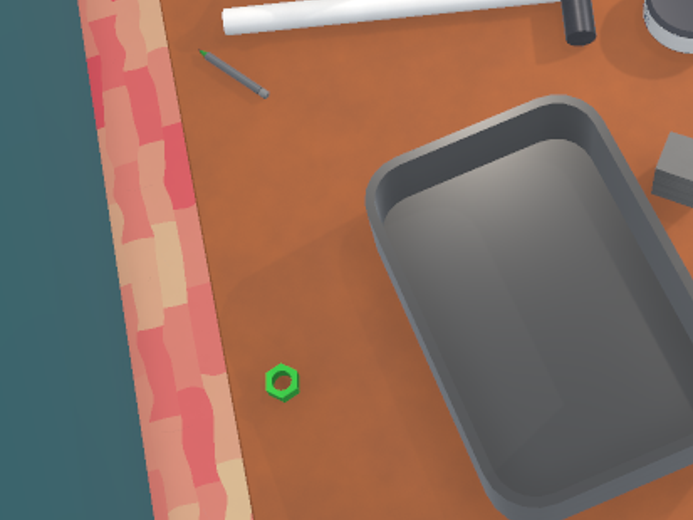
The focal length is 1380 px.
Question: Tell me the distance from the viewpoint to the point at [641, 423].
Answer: roughly 42.9 in

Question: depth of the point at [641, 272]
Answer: roughly 44.7 in

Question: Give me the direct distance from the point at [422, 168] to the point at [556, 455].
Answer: roughly 10.1 in

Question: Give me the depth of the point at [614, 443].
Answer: roughly 42.8 in

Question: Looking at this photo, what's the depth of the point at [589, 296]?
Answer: roughly 44.6 in

